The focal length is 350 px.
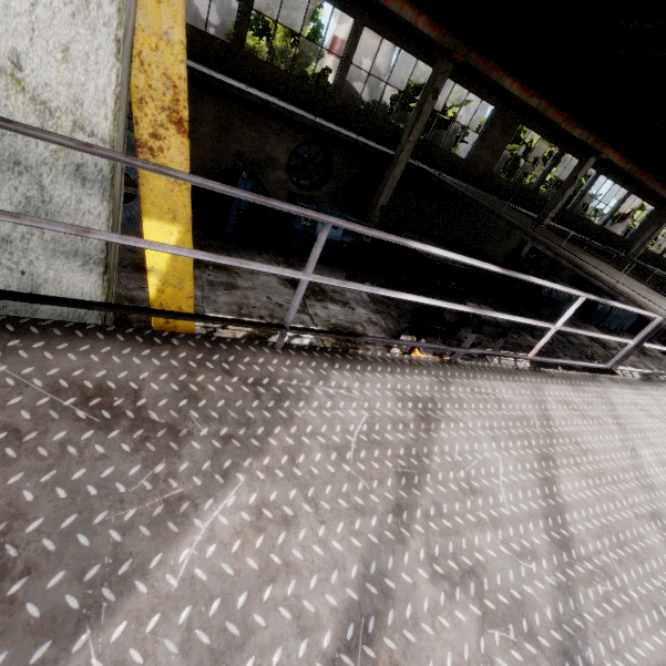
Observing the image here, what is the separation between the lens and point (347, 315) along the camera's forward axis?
10.9 metres

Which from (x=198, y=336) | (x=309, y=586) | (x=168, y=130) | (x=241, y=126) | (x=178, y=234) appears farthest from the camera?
(x=241, y=126)

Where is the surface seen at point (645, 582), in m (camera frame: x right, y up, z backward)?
(1.27, -1.01, -1.44)

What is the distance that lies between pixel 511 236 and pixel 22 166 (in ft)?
85.8

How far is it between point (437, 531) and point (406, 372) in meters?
0.86

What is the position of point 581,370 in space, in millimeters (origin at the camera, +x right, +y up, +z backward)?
(10578, -1608, -15098)

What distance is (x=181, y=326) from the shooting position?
9.77 feet

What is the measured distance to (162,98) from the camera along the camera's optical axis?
2223 millimetres

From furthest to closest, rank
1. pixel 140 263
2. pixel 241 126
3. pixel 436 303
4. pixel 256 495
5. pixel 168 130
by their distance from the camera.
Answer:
1. pixel 241 126
2. pixel 140 263
3. pixel 168 130
4. pixel 436 303
5. pixel 256 495

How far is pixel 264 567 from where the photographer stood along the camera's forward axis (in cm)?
95

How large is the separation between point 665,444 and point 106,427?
3.46m

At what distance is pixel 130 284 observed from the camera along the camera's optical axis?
26.4 ft

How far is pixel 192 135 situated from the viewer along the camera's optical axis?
14162 millimetres

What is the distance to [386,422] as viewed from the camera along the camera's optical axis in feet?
5.21

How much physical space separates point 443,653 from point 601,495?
1333 millimetres

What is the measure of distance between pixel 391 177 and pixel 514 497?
49.7 feet

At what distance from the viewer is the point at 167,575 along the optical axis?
2.82 ft

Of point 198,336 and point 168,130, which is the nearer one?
point 198,336

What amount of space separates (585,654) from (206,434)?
138 centimetres

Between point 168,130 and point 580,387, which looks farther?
point 580,387

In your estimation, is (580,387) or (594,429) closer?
(594,429)

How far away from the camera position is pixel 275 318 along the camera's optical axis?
30.3 feet

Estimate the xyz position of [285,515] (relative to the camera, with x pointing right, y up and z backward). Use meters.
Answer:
(-0.14, -0.56, -1.08)
